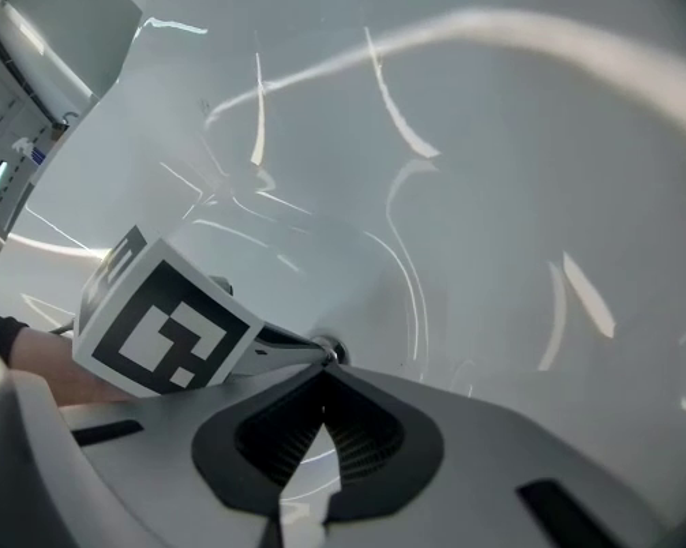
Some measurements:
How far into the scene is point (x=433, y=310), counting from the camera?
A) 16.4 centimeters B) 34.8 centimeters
A) 16.4 centimeters
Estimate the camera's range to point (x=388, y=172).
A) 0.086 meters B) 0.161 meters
B) 0.161 meters
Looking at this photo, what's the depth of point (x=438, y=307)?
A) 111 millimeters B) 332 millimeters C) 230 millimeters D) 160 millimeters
D) 160 millimeters
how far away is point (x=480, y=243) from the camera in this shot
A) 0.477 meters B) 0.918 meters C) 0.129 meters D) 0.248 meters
C) 0.129 meters
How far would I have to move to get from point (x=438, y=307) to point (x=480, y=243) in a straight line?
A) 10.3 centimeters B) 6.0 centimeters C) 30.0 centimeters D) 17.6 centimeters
B) 6.0 centimeters
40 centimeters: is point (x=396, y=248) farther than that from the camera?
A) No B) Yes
A) No
